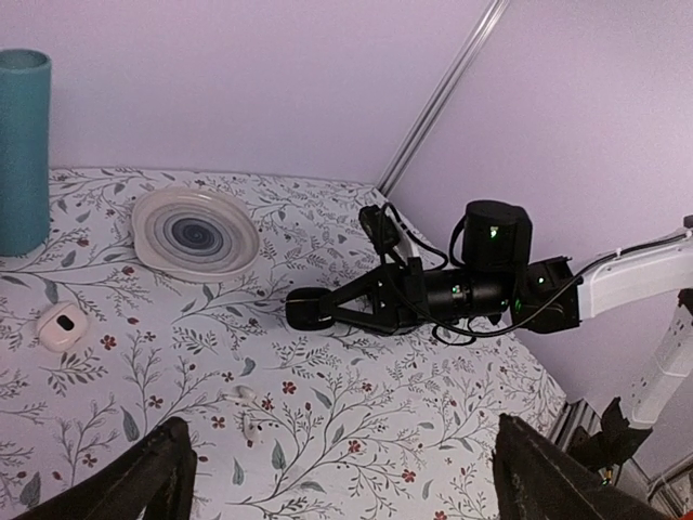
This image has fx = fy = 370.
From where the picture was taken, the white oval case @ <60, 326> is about 27.0 cm away.
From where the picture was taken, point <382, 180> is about 98.0 cm away.
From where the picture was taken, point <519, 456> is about 7.7 cm away.
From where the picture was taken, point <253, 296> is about 46.6 cm away.
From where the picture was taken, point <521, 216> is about 33.8 cm away.
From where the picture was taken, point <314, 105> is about 67.9 cm away.
